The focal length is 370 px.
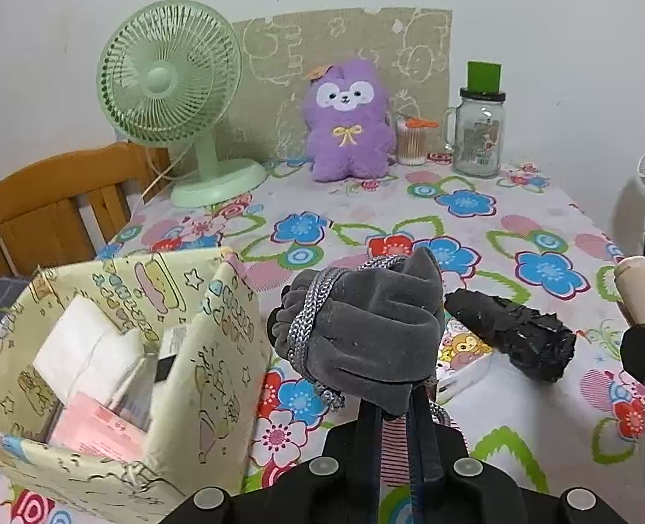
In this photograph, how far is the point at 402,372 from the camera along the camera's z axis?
101 millimetres

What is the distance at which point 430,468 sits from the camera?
72mm

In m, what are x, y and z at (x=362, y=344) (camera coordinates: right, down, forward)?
(0.012, 0.024, 0.106)

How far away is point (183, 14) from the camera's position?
1.250ft

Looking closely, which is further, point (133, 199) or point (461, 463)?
point (133, 199)

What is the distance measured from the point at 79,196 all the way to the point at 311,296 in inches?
35.10

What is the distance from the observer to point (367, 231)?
16.71 inches

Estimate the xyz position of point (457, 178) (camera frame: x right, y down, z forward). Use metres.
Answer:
(0.207, -0.135, 0.543)

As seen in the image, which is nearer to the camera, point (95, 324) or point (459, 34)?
point (95, 324)

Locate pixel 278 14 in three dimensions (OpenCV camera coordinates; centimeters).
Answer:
(-10.0, -44.3, 55.5)

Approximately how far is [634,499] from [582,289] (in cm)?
21.5

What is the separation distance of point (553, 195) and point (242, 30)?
23.75 inches

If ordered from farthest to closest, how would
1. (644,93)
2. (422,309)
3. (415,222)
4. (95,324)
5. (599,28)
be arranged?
(644,93), (599,28), (415,222), (95,324), (422,309)

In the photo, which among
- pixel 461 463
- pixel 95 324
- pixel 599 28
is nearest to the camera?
pixel 461 463

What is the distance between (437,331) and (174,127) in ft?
1.60

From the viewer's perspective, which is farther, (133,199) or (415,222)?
(133,199)

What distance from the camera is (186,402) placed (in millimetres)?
143

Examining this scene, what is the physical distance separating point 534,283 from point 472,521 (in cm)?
30.7

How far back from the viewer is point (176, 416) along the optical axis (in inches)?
5.27

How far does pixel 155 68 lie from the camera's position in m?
0.41

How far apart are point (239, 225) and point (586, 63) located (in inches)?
27.85

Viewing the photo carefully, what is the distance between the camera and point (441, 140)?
0.63 metres

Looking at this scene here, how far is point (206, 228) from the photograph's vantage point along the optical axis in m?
0.49
